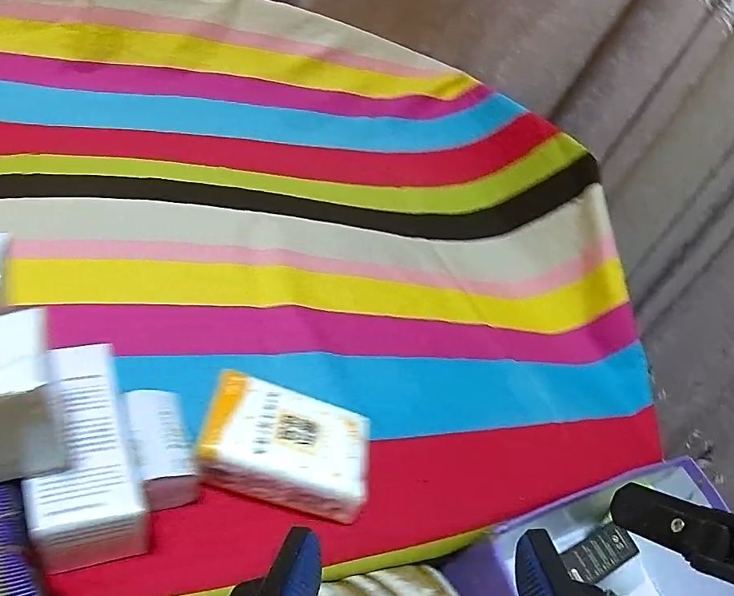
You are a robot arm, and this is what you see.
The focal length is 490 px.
**What's the as-the-crow-flies distance from the spot at (482, 407) to the spot at (160, 155)? Report lengths in millimeters.**
366mm

**How far off is the spot at (169, 532) from whoever took this picture? Report lengths in millimeters.**
170mm

**Which is the more faraway one, the spot at (160, 155) or the spot at (654, 465)?**
the spot at (160, 155)

**In this image, which is closer: the spot at (179, 349) or the spot at (117, 66)?**
the spot at (179, 349)

**Estimate how far from the lens the spot at (622, 361) is. Report lengths in millimeters.**
439mm

**what's the real distance the spot at (117, 66) to the spot at (169, 532)
Report lengths in millimeters.**
514mm

